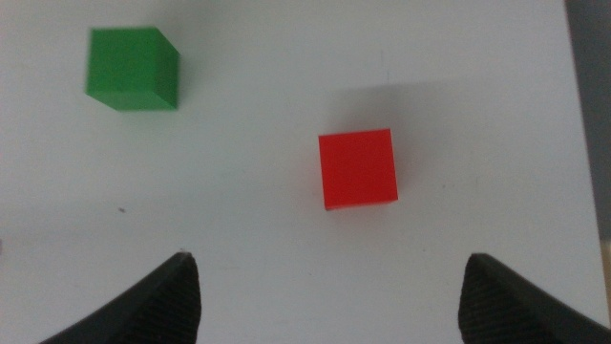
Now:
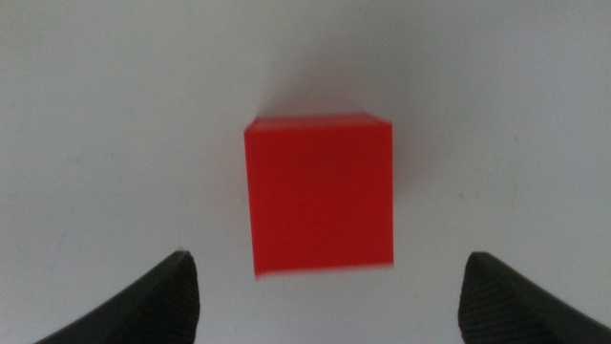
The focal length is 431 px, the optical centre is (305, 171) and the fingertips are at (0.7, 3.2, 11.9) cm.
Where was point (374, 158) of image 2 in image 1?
[382, 145]
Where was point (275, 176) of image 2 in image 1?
[334, 158]
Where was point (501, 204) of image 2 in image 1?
[469, 190]
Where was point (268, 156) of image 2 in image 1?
[330, 148]
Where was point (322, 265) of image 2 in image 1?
[359, 202]
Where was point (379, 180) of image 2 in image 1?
[385, 156]
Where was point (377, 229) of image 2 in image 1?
[386, 181]
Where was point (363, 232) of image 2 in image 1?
[379, 183]
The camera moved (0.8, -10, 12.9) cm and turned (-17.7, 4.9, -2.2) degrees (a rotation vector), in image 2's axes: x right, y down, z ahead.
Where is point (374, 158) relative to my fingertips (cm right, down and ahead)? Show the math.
Match in image 1: (382, 145)
Lens distortion: small
With the camera's turn undone = (382, 145) rotated by (17.7, -4.9, 2.2) degrees = (352, 8)
Shift in y = 8 - 158 = -150 px
Pixels from centre = 8 - 171 = -163 px
Depth = (focal length × move down - pixels from centre × move ahead) / shift = (431 × (-10) - (-163) × 12.9) / (-150) = (-4310 - (-2102.7)) / (-150) = -2207.3 / (-150) = 14.7 cm
Right of the camera = (x - centre x) × depth / focal length = (374 - 305) × 14.7 / 431 = 2.4 cm
Down from the camera = (y - centre y) × depth / focal length = (158 - 171) × 14.7 / 431 = -0.4 cm
From the fingertips = (right, down, depth) - fingertips = (2.4, -0.4, 14.7) - (0.7, 3.2, 11.9) = (1.7, -3.6, 2.8) cm
Between the fingers? no
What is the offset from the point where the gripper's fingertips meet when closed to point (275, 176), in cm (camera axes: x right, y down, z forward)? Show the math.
Match in image 1: (334, 158)
Lens distortion: small
With the camera's turn undone = (334, 158) rotated by (17.7, -4.9, 2.2) degrees = (301, 20)
Shift in y = 20 - 176 = -156 px
Pixels from centre = 20 - 171 = -151 px
Depth = (focal length × move down - pixels from centre × move ahead) / shift = (431 × (-10) - (-151) × 12.9) / (-156) = (-4310 - (-1947.9)) / (-156) = -2362.1 / (-156) = 15.1 cm
Right of the camera = (x - centre x) × depth / focal length = (275 - 305) × 15.1 / 431 = -1.1 cm
Down from the camera = (y - centre y) × depth / focal length = (176 - 171) × 15.1 / 431 = 0.2 cm
From the fingertips = (right, down, depth) - fingertips = (-1.1, 0.2, 15.1) - (0.7, 3.2, 11.9) = (-1.8, -3.0, 3.2) cm
Between the fingers? no
